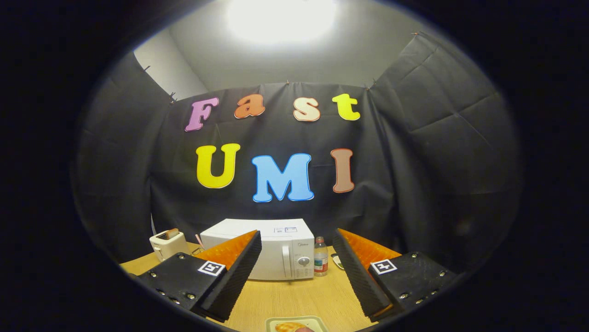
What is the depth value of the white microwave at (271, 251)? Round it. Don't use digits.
Forty-two centimetres.
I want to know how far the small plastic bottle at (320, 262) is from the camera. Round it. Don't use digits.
Forty-five centimetres.
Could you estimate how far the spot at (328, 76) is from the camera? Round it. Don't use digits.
One hundred seventy-nine centimetres.
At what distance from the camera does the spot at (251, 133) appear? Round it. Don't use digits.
Eighty-nine centimetres.
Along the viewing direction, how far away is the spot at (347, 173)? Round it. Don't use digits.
Eighty-six centimetres.
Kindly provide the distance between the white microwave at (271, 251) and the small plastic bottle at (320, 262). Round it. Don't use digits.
Eighteen centimetres.
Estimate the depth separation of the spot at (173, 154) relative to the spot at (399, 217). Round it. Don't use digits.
Eleven centimetres.
